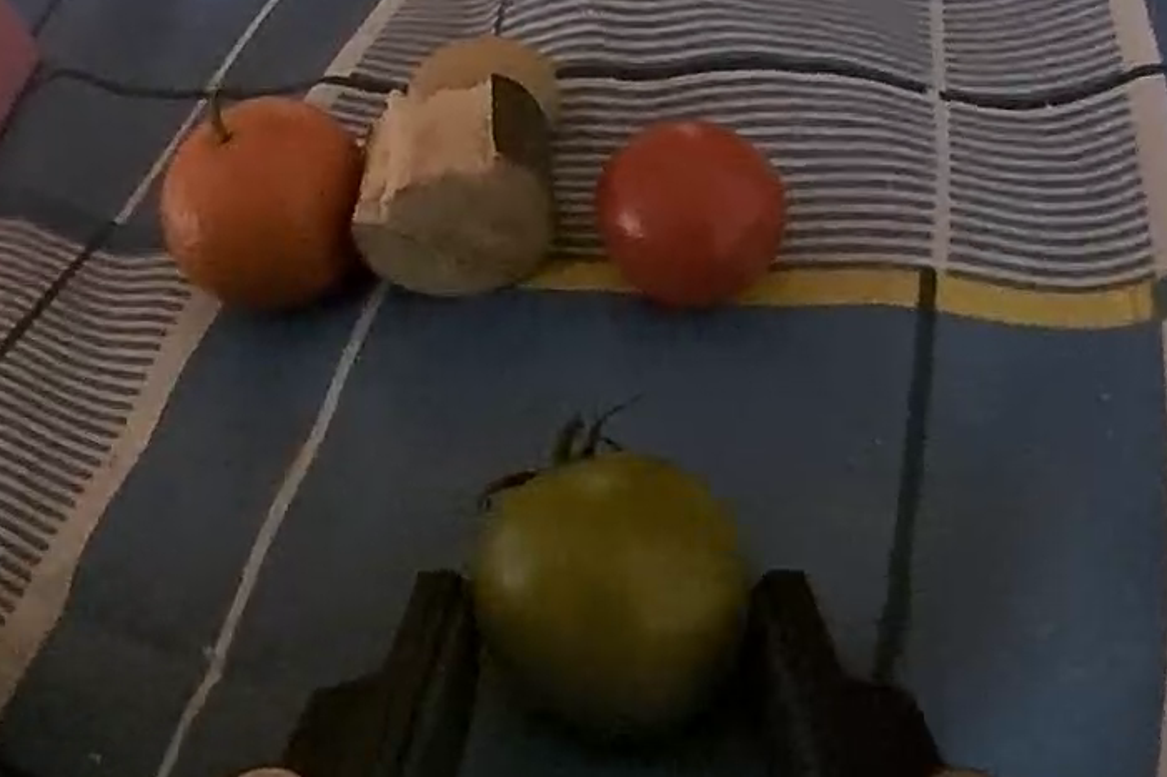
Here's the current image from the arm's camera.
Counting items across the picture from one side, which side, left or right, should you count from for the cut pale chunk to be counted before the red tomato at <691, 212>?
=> left
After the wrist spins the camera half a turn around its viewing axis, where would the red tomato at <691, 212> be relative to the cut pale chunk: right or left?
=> left
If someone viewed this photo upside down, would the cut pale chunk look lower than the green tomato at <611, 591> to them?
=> yes
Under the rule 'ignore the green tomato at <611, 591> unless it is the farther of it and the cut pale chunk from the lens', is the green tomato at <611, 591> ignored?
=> yes
